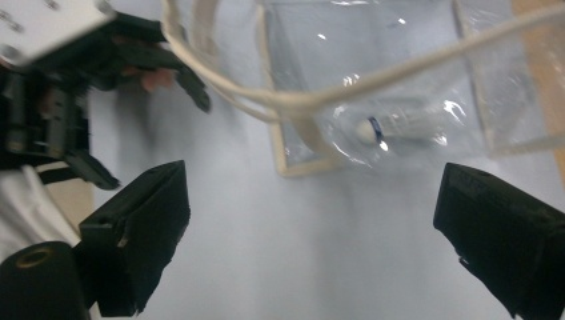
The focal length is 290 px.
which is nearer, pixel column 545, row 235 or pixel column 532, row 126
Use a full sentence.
Of pixel column 545, row 235 and pixel column 532, row 126, the one in front from the camera's view is pixel column 545, row 235.
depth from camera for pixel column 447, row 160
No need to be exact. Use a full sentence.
Pixel column 447, row 160 has a depth from the camera of 317 millimetres.
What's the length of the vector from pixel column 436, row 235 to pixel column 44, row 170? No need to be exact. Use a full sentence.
The 3D distance between pixel column 436, row 235 and pixel column 44, row 170 comes to 462 millimetres.
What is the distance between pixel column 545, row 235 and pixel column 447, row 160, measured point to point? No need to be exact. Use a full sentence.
The real-world distance between pixel column 545, row 235 and pixel column 447, row 160 is approximately 289 millimetres.
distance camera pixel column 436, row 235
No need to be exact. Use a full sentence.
From the lens, pixel column 436, row 235 is about 304 millimetres away.
